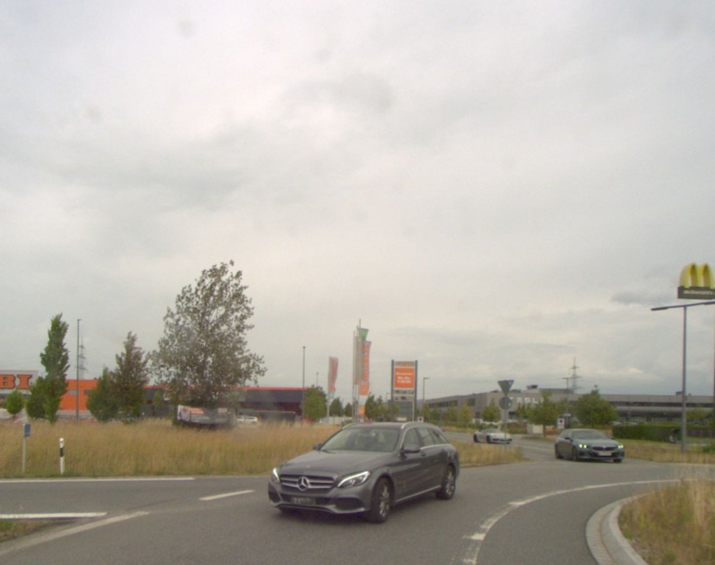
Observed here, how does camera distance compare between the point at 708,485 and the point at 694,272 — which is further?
the point at 694,272

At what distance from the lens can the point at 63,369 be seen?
28.0 meters

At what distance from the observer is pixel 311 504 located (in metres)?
6.85

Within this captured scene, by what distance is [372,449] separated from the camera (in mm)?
10029

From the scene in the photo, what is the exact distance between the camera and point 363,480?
7.41 metres

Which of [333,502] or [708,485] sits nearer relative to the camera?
[333,502]

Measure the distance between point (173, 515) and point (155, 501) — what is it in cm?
172

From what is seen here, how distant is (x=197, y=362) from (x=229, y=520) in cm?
2299

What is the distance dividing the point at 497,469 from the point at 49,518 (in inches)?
562

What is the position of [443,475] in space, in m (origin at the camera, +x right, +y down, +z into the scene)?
(1.55, 3.46, 9.38)

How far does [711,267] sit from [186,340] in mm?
62486

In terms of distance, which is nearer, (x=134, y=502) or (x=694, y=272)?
(x=134, y=502)

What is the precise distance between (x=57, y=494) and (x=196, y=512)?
4.03m

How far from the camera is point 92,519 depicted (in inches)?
294

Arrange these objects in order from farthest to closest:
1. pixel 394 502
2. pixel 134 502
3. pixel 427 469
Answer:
pixel 134 502, pixel 427 469, pixel 394 502

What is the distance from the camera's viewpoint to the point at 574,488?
1244 cm

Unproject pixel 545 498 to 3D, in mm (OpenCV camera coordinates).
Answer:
(3875, 4437, 10788)

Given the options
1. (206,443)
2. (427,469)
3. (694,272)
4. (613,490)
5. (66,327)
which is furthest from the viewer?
(694,272)

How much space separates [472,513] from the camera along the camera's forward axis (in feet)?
28.2

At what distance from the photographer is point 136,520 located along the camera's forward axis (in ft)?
24.6

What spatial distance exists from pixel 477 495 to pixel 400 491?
3.93 meters

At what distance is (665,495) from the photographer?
9.70 metres

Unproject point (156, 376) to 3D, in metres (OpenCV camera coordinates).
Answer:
(-11.91, 5.28, 29.75)
